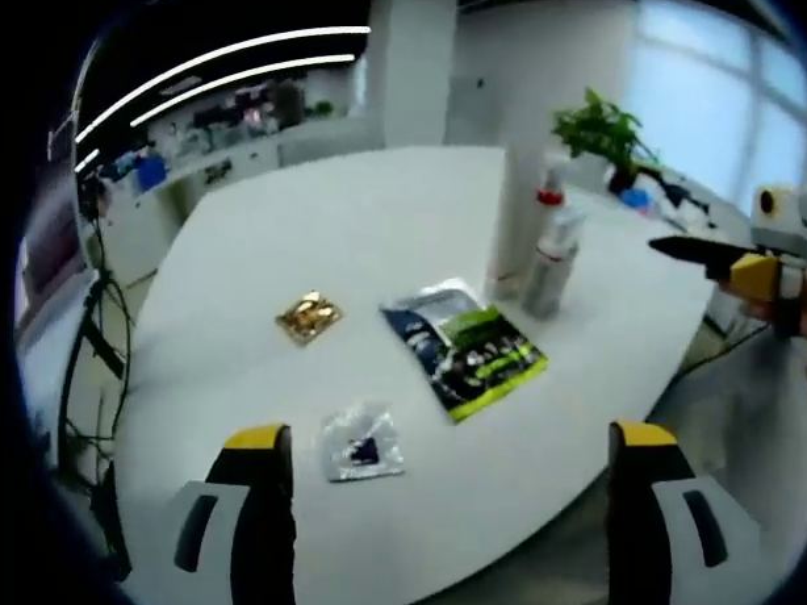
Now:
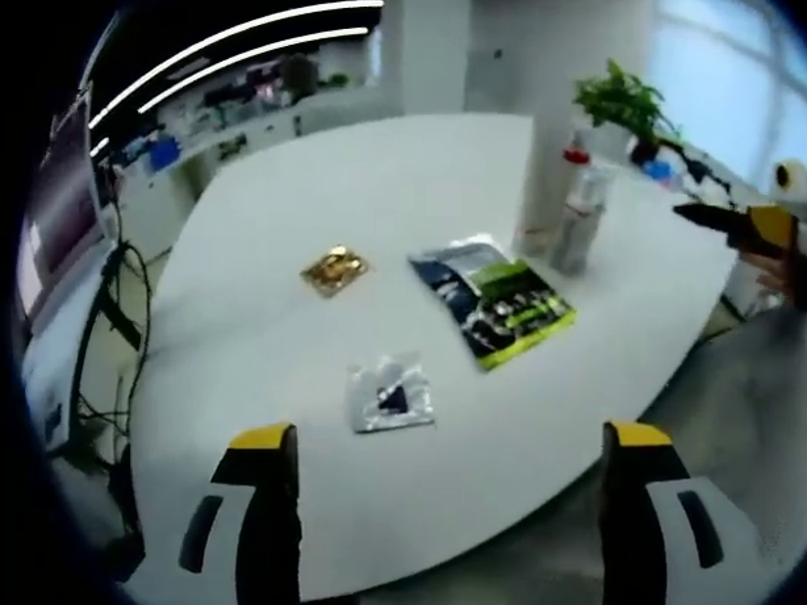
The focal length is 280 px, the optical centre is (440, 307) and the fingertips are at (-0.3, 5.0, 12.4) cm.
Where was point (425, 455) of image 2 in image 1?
[397, 503]
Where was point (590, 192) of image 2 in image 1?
[563, 236]
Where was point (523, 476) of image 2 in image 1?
[496, 521]
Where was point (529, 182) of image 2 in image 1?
[501, 223]
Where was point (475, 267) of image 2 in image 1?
[446, 316]
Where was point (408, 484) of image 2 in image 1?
[382, 530]
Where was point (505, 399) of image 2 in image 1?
[475, 449]
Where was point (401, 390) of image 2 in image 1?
[372, 441]
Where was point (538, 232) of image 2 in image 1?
[510, 277]
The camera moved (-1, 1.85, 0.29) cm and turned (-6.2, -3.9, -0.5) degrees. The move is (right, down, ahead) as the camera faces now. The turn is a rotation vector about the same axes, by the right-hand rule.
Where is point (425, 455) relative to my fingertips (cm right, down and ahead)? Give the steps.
In image 1: (397, 503)
Lens distortion: too large to triangulate
Depth ≈ 17.4 cm
Right of the camera ≈ -1.1 cm
Down from the camera ≈ 10.2 cm
From the fingertips = (right, down, depth) - fingertips = (-1.1, 10.2, 17.4) - (-0.3, 5.0, 12.4) = (-0.8, 5.2, 5.0) cm
Would closing now pinch that exact spot? no
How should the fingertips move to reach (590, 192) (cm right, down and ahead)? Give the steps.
In image 1: (563, 236)
Lens distortion: too large to triangulate
Depth ≈ 22.8 cm
Right of the camera ≈ 14.7 cm
Down from the camera ≈ -11.2 cm
From the fingertips = (right, down, depth) - fingertips = (14.7, -11.2, 22.8) - (-0.3, 5.0, 12.4) = (15.0, -16.2, 10.4) cm
Would closing now pinch that exact spot? no
